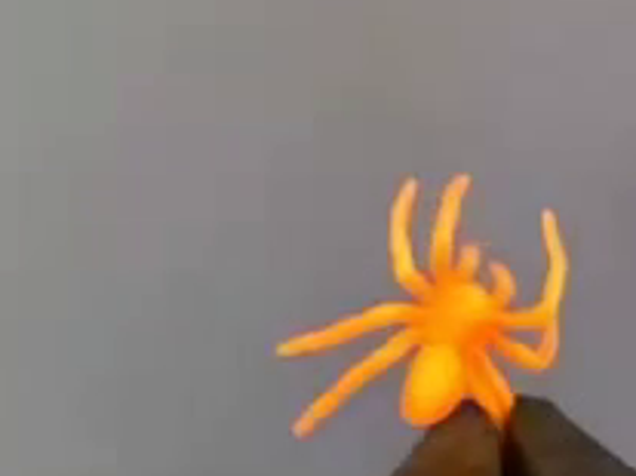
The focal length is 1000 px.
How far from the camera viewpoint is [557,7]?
12.7 centimetres

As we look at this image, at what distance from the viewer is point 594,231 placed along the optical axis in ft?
0.419

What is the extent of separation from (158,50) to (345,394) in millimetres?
51

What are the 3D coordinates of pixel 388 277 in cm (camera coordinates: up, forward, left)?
(-0.5, 13.1, -1.0)

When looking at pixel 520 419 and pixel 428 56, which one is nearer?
pixel 520 419

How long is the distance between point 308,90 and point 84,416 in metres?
0.053

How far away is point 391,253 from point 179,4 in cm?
4.2

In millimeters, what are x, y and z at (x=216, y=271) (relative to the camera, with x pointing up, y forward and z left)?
(-5, 133, 13)

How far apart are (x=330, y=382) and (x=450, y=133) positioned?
3.6 centimetres

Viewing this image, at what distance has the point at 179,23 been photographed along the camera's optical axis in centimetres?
13.2

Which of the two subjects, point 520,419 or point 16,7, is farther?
point 16,7

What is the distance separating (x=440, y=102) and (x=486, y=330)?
0.030 meters

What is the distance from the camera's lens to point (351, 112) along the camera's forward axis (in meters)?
0.130

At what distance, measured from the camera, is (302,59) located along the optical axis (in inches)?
5.13

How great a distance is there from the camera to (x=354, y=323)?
0.427 feet

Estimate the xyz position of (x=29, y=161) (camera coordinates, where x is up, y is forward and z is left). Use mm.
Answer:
(10, 134, 37)

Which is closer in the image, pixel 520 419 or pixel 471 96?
pixel 520 419

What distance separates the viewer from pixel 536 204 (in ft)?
0.421

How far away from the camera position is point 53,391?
136 mm

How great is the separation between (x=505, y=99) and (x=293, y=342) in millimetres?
42

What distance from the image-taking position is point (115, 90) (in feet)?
0.436
